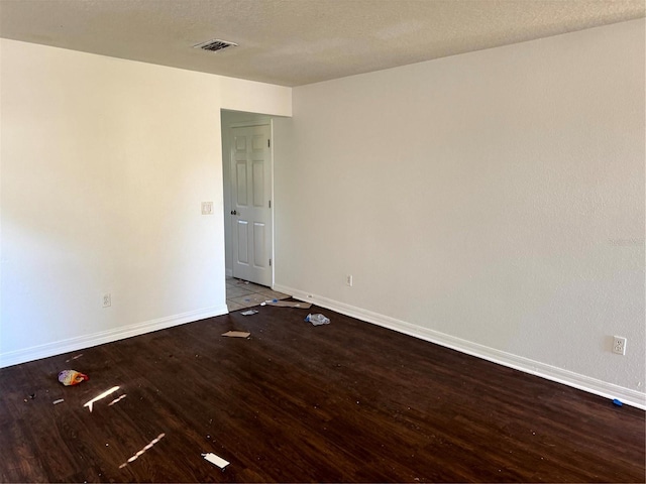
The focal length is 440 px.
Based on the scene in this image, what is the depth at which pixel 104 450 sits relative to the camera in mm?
2383

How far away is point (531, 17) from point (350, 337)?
281cm

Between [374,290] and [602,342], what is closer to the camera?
[602,342]

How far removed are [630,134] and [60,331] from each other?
4385mm

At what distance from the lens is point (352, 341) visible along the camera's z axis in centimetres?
396

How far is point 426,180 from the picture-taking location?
3.84 metres

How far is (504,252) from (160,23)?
2.88 metres

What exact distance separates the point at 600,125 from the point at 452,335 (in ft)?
6.36

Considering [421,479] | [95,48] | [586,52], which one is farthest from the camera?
[95,48]

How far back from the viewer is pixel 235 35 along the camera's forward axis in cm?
300

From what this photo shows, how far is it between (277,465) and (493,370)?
75.1 inches

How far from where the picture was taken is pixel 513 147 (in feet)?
10.8

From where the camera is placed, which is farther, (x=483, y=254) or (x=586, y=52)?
(x=483, y=254)

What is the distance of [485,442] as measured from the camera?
2.48 metres

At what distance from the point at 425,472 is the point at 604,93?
2551 millimetres

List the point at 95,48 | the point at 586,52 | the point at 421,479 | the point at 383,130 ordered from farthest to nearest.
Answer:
the point at 383,130 → the point at 95,48 → the point at 586,52 → the point at 421,479

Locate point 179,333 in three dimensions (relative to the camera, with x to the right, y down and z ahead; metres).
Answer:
(-1.34, 0.85, 4.11)

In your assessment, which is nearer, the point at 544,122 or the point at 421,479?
the point at 421,479

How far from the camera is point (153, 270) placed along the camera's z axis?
4.12 meters

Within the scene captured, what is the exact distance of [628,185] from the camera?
2.79 m

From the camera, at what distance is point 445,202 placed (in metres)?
3.73

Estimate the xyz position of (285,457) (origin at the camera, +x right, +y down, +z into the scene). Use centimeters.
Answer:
(-20, 113, 233)

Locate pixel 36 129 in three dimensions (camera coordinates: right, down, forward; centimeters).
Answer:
(-216, -85, 334)
